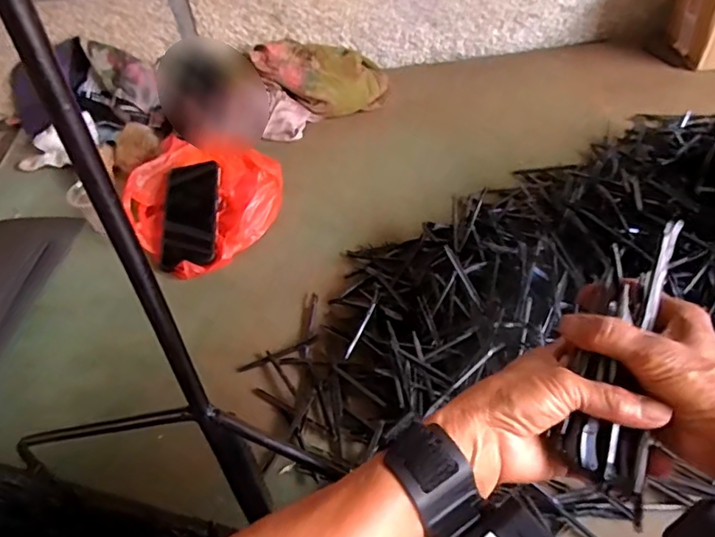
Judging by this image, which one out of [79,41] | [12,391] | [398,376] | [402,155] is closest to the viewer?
[398,376]

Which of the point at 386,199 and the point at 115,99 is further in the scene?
the point at 115,99

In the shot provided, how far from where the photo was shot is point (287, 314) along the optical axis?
67.5 centimetres

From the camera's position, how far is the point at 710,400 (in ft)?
0.909

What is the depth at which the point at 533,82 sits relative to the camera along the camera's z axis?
0.994 m

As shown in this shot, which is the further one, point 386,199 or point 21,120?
point 21,120

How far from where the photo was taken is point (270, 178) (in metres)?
0.748

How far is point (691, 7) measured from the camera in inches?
36.42

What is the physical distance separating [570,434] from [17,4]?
317mm

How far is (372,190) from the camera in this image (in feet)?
2.658

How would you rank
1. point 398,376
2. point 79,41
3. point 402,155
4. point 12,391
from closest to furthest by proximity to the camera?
point 398,376
point 12,391
point 402,155
point 79,41

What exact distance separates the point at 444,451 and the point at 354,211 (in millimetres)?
535

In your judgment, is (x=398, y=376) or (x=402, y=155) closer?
(x=398, y=376)

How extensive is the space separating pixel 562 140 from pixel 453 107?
0.193 meters

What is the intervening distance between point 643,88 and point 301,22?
615 mm

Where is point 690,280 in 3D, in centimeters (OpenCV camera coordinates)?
(32.0, 1.2, 52.5)

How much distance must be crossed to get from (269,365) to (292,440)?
0.098 metres

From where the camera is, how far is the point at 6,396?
0.605m

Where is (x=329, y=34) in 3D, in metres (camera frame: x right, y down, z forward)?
(-0.052, -0.438, 1.020)

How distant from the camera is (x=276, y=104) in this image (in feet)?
2.942

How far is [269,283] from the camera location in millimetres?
707

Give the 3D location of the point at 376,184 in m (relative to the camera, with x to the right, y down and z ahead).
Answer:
(0.028, -0.126, 0.819)

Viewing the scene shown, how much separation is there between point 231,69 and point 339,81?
0.302 m
